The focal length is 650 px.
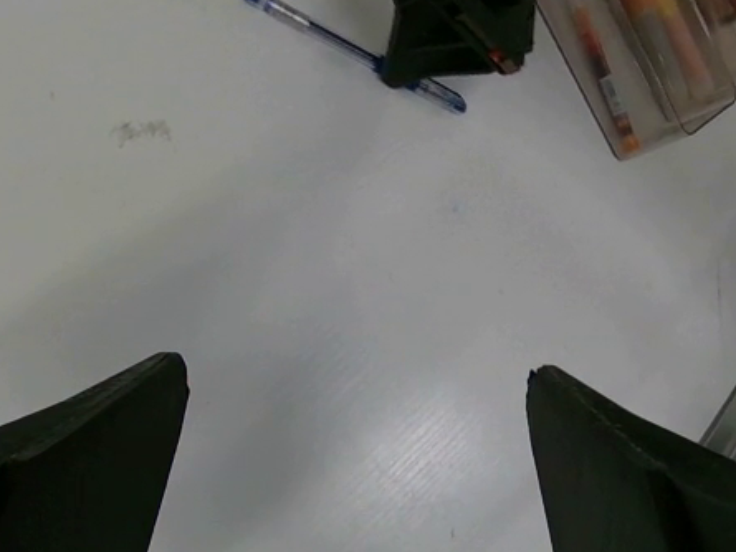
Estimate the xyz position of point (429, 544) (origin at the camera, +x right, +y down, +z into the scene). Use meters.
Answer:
(0.034, 0.150, 0.356)

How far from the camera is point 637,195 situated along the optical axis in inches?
19.36

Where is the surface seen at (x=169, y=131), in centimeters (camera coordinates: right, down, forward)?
(-9.9, -7.2, 33.0)

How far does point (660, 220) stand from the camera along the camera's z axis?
50.1 cm

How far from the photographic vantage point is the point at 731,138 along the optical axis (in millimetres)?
567

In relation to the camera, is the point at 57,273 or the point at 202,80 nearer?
the point at 57,273

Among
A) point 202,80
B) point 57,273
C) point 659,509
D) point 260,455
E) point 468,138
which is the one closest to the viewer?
point 659,509

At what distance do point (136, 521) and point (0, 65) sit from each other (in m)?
0.258

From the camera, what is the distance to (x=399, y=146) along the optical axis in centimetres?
39.5

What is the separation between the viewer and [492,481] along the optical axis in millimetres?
384

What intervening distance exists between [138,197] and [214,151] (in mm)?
47

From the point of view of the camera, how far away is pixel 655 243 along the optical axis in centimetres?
49.3

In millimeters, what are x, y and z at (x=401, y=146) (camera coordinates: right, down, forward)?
(20, -78, 396)

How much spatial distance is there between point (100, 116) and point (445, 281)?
8.19 inches

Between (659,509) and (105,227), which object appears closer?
(659,509)

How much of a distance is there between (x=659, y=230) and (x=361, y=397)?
289mm

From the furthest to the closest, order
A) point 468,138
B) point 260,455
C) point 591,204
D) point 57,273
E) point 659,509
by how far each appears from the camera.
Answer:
point 591,204 > point 468,138 > point 260,455 > point 57,273 > point 659,509

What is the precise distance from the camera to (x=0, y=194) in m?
0.289

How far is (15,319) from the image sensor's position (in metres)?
0.282

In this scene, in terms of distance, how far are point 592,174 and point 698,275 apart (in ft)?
0.427

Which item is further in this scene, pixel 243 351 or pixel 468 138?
pixel 468 138

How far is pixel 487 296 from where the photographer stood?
16.00 inches

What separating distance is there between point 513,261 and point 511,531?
0.168 metres
